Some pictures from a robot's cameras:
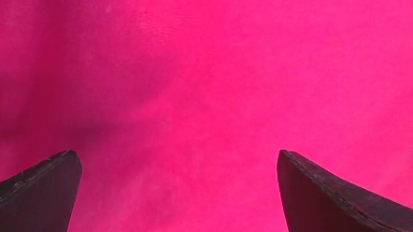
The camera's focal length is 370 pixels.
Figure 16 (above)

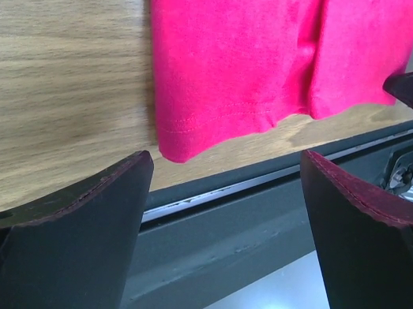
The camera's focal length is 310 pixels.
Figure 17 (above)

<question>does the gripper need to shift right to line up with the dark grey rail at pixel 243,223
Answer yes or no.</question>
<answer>Yes</answer>
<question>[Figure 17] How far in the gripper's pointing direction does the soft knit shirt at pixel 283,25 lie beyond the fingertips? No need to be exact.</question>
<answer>About 3 inches</answer>
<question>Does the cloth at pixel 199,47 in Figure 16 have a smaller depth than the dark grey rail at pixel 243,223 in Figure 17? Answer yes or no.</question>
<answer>Yes</answer>
